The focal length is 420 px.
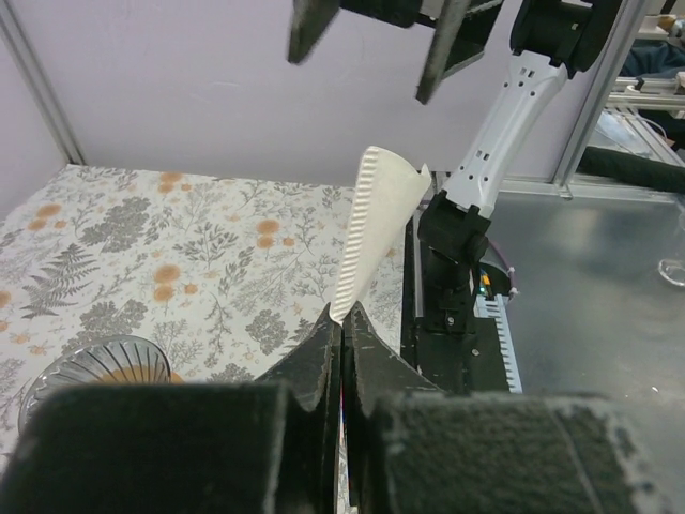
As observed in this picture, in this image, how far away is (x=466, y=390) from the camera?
511mm

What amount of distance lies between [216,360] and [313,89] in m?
0.502

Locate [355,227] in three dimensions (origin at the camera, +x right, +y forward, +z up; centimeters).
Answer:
(0.2, 12.1, 0.9)

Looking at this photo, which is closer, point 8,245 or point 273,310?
point 273,310

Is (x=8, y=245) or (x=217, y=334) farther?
(x=8, y=245)

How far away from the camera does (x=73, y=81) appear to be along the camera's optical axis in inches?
31.12

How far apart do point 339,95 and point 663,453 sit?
69.8cm

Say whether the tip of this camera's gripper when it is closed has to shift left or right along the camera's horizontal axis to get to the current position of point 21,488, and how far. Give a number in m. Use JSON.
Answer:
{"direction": "left", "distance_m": 0.022}

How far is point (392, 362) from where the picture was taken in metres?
0.092

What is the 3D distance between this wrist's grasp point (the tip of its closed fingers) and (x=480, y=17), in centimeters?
15.4

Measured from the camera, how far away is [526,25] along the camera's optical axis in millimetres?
431

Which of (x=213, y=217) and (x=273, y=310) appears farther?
(x=213, y=217)

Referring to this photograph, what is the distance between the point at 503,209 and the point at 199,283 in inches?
21.55

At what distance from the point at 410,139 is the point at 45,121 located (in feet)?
2.369

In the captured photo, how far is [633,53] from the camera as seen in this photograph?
1.404 metres

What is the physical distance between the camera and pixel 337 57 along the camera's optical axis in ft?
2.355

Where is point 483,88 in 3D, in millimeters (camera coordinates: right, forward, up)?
(237, 736, 300)

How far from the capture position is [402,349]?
0.555 meters

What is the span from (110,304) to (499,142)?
0.566 meters

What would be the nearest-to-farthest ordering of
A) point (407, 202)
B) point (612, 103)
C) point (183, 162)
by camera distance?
point (407, 202)
point (183, 162)
point (612, 103)

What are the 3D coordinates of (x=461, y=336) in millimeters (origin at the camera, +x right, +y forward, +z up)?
(153, 567, -106)

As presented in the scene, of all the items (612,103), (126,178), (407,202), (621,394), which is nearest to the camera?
(407,202)

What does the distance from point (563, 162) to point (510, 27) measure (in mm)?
283

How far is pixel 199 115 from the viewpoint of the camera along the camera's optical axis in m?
0.812

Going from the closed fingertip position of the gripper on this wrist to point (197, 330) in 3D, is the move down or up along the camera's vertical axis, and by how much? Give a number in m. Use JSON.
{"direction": "down", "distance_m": 0.079}

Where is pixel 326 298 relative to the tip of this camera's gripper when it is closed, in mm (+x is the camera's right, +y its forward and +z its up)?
(-30, 468, -39)

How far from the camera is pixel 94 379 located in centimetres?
37.3
